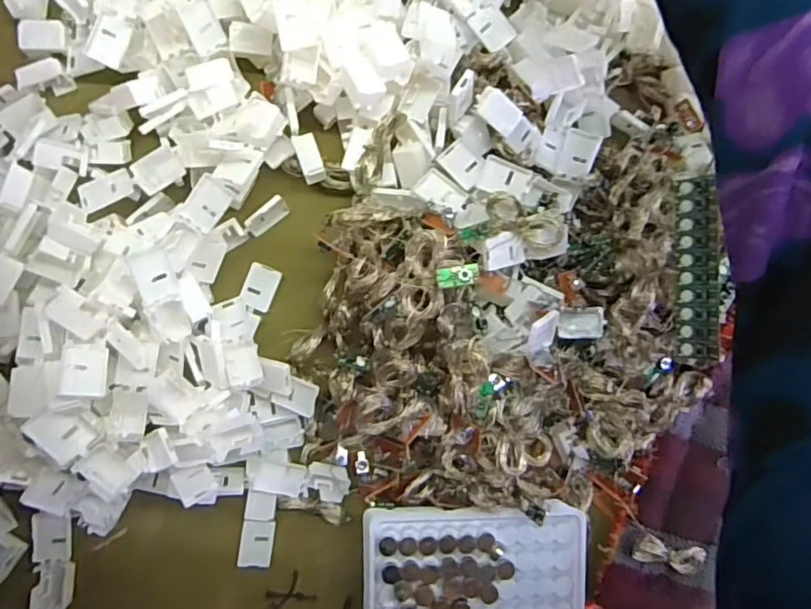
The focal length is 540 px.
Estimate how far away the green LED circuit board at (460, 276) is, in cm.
27.6
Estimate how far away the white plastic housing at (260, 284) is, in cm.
32.9
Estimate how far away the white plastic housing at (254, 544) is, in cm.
32.7
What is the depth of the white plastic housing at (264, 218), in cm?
32.7
